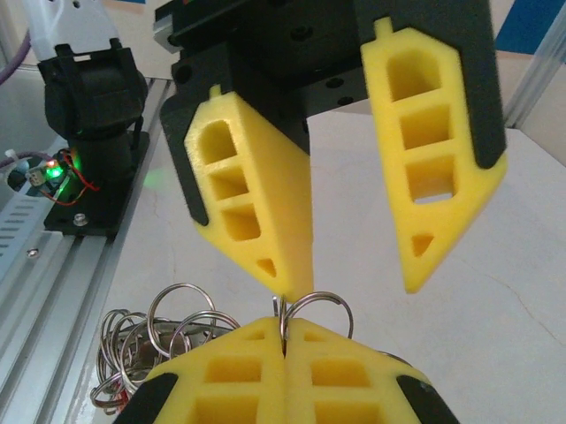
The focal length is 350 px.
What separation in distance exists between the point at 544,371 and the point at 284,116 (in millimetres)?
342

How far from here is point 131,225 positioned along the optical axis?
36.5 centimetres

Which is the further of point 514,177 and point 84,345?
point 514,177

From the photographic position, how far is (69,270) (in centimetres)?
31.4

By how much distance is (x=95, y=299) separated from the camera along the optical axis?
0.972 ft

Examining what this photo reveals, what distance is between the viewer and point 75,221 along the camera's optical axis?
0.344 metres

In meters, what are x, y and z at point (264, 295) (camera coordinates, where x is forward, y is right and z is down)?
(0.323, -0.015, 0.078)

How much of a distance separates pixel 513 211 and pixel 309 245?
19.21 inches

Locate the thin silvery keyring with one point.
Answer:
[318, 294]

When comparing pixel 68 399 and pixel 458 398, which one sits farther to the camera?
pixel 458 398

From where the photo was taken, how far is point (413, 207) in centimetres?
8.2

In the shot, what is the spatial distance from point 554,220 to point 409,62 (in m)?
0.544

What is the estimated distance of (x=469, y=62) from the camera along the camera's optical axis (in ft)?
0.235

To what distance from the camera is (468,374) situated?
0.959 feet

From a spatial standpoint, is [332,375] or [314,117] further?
[314,117]

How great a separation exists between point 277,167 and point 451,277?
0.335m

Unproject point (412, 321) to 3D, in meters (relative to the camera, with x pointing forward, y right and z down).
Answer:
(0.325, 0.123, 0.103)

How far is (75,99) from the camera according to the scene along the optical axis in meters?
0.304
